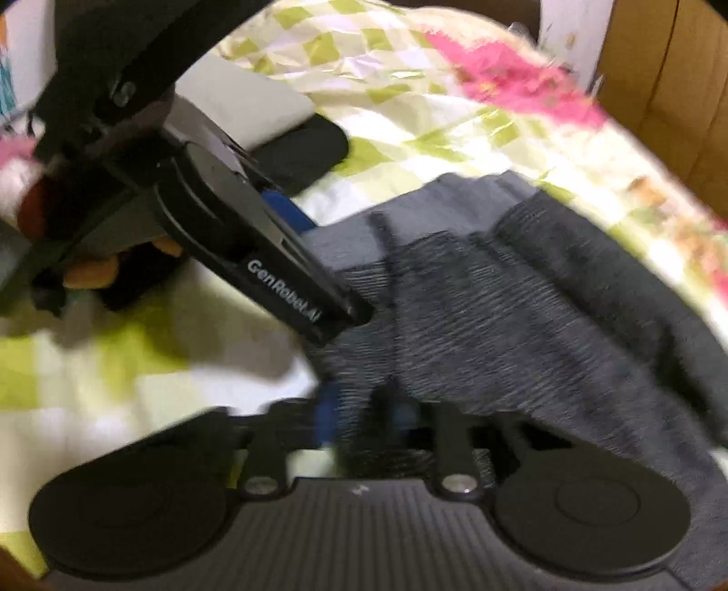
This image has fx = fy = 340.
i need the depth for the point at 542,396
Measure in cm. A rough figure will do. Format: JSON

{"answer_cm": 15}

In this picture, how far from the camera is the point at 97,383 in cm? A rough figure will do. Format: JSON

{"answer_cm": 14}

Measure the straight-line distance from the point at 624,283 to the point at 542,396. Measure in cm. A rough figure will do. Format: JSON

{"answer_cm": 11}

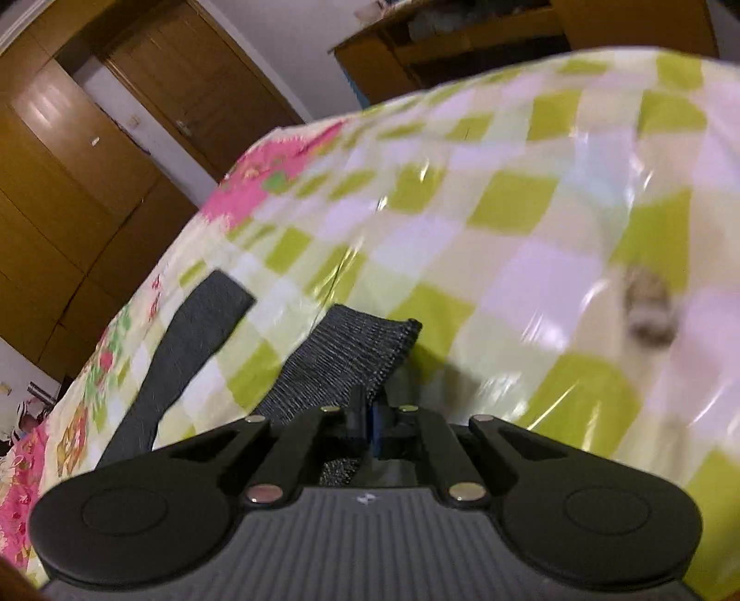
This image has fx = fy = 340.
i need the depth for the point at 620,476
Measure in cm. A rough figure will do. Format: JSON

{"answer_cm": 5}

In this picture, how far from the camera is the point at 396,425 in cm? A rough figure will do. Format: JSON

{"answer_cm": 9}

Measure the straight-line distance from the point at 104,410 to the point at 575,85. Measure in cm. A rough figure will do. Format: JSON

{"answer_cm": 84}

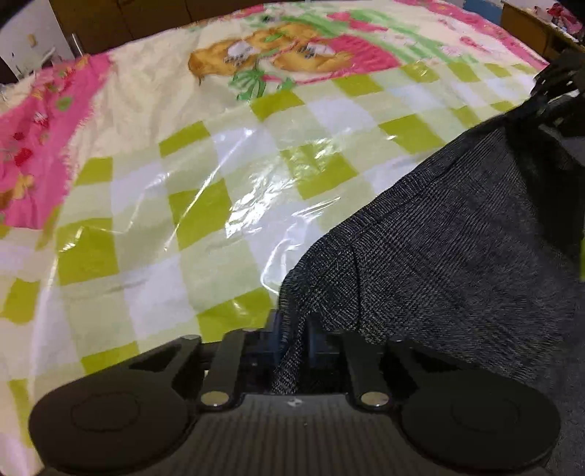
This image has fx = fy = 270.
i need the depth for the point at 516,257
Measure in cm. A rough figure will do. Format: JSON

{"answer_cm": 15}

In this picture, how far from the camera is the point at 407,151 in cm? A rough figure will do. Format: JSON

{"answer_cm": 23}

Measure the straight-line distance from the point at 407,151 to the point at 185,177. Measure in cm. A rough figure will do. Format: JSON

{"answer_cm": 21}

